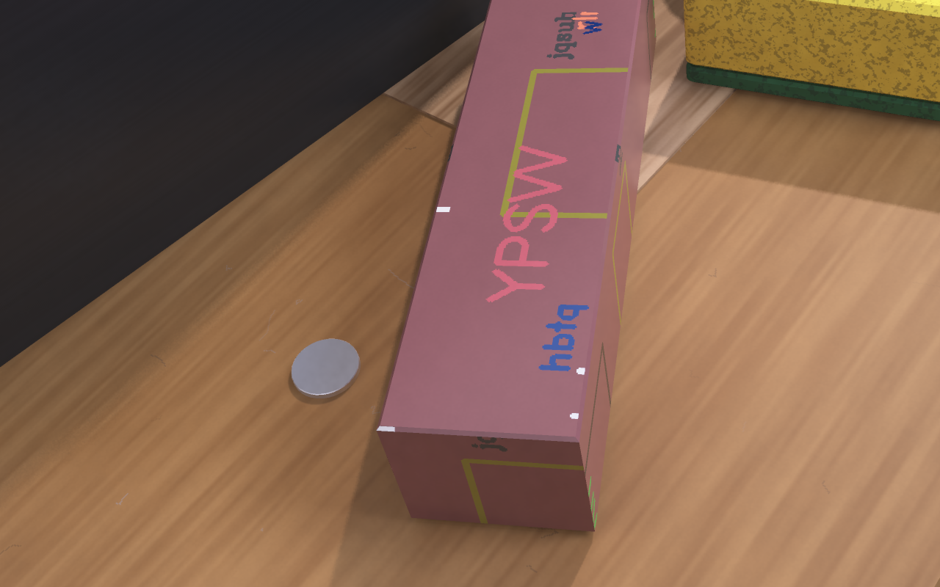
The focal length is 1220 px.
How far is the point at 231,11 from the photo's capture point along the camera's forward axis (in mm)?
337

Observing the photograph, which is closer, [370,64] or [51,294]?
[51,294]

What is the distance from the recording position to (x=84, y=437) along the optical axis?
0.32 metres

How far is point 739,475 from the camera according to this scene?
284 mm

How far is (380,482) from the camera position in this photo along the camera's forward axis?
0.981 ft

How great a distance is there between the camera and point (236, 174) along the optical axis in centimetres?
36.8

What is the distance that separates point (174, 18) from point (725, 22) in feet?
0.51

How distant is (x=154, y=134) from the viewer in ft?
1.12

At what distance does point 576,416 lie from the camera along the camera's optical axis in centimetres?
25.4

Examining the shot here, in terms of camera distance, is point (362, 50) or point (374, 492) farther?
point (362, 50)

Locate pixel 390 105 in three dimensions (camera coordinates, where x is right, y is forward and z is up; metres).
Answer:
(-0.026, 0.391, 0.061)

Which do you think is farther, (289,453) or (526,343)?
(289,453)

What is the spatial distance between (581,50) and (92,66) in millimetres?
129

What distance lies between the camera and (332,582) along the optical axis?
0.28m

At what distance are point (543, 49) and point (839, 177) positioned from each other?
3.53 inches

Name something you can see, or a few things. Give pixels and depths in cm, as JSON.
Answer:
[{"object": "coin", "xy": [325, 368], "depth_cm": 32.2}]

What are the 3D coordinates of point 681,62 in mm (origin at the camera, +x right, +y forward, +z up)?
(66, 379, 72)

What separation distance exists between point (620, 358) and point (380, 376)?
2.48 inches
